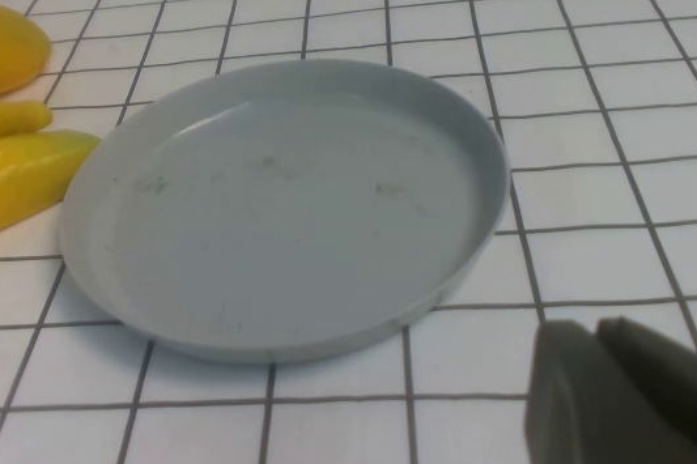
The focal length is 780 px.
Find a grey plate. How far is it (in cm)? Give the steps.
Position in the image: (284, 211)
Opposite edges: (62, 221), (503, 201)
Size in pixels = sqrt((503 - 62)^2 + (221 - 201)^2) = 441 px
Physical size: about 18.2 cm
Depth = focal length * physical size / size in pixels = 780 * 18.2 / 441 = 32.2 cm
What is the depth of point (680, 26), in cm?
41.1
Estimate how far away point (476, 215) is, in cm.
31.9
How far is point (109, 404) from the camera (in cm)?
27.8
